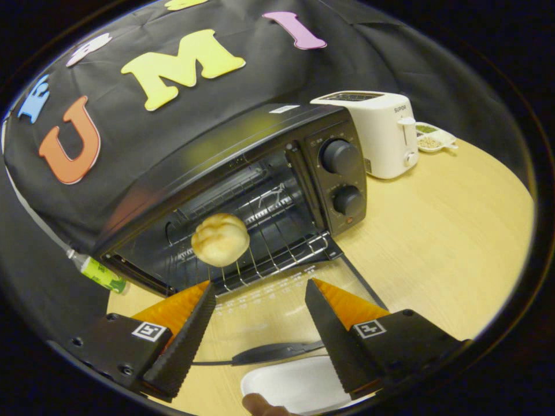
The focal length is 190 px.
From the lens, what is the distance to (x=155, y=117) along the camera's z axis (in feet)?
1.284

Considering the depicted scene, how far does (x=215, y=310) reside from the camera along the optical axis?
231 mm

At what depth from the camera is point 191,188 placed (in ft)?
0.457

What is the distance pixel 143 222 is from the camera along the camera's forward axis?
0.138 metres

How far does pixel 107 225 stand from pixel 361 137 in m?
0.408

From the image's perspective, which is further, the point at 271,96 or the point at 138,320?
the point at 271,96

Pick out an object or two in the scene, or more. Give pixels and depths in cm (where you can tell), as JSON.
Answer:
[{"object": "pale wooden worktop", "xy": [451, 242]}, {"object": "green-labelled bottle", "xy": [100, 274]}, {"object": "round golden bread roll", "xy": [220, 239], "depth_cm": 19.1}, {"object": "white slot toaster", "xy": [383, 133], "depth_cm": 22.8}, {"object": "white plate", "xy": [296, 383]}, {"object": "wire rack", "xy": [278, 242]}]

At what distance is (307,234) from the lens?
24.4cm

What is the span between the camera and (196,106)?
424mm

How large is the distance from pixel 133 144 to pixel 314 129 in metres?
0.542

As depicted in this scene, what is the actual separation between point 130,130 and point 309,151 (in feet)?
1.811

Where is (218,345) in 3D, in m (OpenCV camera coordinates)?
(-0.076, 0.222, 0.179)

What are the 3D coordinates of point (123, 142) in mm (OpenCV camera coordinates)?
(-457, -234, 378)

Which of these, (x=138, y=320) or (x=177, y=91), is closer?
(x=138, y=320)

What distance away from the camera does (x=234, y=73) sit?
40.9cm

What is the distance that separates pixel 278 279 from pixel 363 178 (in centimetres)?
19.0

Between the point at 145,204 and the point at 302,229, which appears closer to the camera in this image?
the point at 145,204

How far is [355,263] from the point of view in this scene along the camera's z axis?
222 millimetres
